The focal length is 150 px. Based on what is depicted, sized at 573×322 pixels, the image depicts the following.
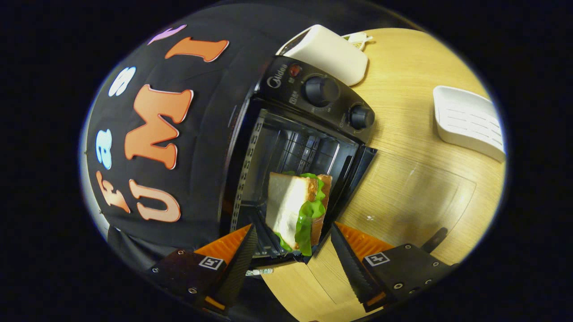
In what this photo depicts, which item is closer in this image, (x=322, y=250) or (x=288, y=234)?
(x=288, y=234)

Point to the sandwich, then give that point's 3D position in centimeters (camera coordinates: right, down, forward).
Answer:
[297,210], at (0.8, 5.5, 15.6)

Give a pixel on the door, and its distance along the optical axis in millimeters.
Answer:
(277, 250), 220 millimeters

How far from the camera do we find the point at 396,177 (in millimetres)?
162

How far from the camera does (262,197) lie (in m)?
0.36

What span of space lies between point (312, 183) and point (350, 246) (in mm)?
82

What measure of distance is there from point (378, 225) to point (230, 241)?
0.611ft

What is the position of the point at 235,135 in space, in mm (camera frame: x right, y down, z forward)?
(-45, -29, 111)

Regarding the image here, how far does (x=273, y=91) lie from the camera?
101 millimetres

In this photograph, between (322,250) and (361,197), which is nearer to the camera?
(361,197)

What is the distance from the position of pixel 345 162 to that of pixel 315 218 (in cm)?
10.1

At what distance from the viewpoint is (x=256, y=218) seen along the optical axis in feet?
1.01

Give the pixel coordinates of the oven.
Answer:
(286, 147)

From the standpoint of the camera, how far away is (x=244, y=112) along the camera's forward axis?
0.11 meters

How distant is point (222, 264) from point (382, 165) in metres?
0.23

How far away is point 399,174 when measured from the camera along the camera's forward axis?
16.0cm

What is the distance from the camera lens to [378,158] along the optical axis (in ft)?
0.64

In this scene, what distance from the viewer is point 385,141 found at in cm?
18.7

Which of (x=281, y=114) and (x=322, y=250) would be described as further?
(x=322, y=250)

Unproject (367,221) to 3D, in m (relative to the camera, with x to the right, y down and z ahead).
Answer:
(0.114, 0.092, 0.182)
